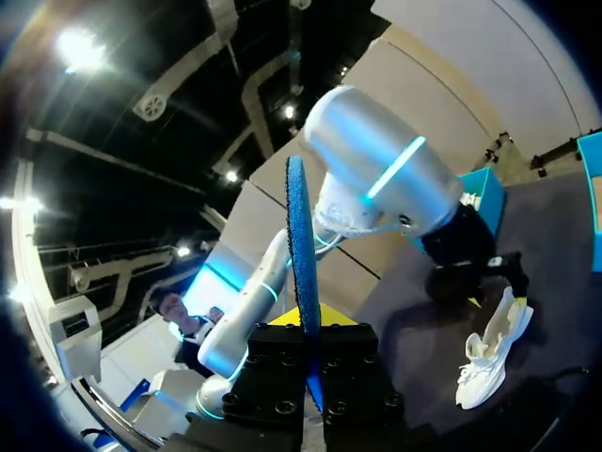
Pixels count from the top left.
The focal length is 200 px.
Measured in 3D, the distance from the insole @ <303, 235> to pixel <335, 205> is 0.20 m.
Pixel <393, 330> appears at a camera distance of 0.66 m.
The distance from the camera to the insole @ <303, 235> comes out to 0.08 m.
